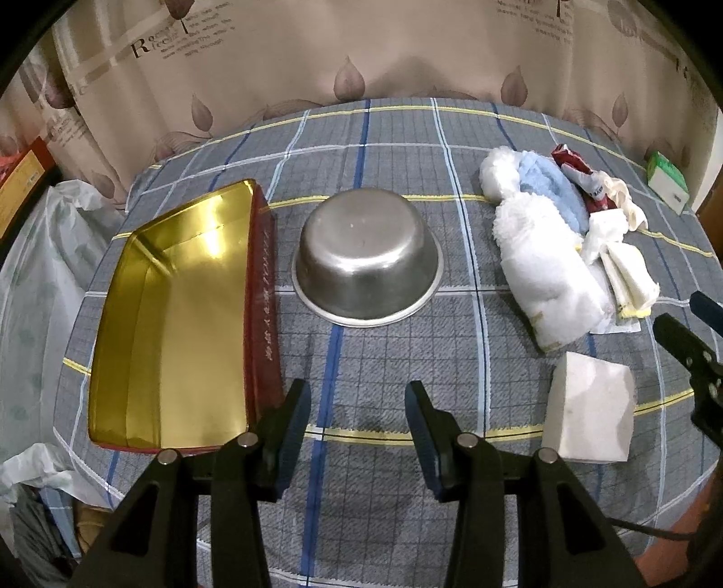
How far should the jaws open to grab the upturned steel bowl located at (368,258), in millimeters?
115 millimeters
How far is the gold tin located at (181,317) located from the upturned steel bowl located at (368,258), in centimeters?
19.0 centimeters
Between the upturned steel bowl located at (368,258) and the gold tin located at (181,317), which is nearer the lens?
the upturned steel bowl
